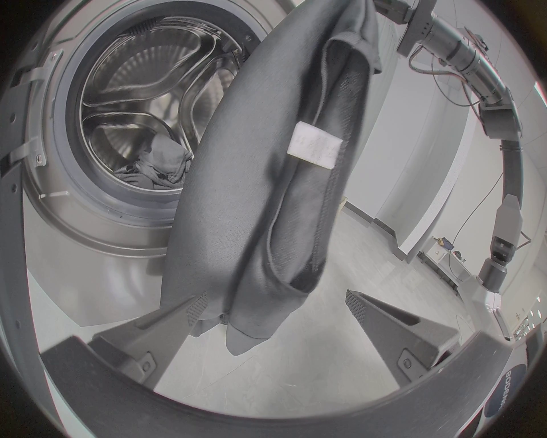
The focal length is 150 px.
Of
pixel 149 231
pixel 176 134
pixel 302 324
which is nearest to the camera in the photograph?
pixel 149 231

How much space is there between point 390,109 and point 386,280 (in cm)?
239.7

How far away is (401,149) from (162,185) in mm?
2679

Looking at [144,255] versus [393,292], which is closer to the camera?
[144,255]

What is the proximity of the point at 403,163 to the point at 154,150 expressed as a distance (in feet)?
8.702

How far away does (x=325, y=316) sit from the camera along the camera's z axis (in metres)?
0.495

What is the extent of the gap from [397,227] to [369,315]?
269.8 centimetres

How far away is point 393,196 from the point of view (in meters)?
1.899

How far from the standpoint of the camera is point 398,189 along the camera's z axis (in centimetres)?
182.0

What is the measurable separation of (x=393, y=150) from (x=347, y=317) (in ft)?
7.730

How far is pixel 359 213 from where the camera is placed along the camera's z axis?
7.146 feet

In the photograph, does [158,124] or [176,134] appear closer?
[158,124]

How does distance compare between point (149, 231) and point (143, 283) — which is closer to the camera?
point (149, 231)

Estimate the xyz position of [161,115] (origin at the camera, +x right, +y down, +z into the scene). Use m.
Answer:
(-0.300, -0.277, 0.288)

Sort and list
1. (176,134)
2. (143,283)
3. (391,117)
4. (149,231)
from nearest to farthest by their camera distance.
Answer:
(149,231)
(143,283)
(176,134)
(391,117)

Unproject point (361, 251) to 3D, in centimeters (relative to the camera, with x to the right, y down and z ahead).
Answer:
(73.7, 27.9, 111.1)

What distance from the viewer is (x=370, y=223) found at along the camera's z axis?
2.052m

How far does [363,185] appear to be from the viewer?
2.068 meters

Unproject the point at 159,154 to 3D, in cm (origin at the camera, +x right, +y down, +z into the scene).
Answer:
(-24.0, -13.3, 25.0)

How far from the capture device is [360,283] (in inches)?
29.52

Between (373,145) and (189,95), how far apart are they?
246.2cm

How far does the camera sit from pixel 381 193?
6.341 feet

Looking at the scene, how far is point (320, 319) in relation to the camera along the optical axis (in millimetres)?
476
